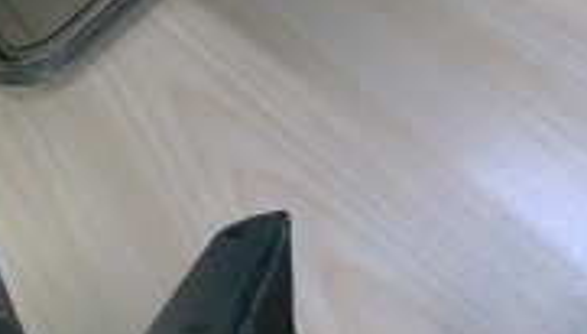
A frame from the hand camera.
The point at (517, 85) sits 15.7 cm from the camera.
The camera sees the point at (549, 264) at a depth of 13.2 cm.
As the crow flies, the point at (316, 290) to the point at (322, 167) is 3.3 cm.
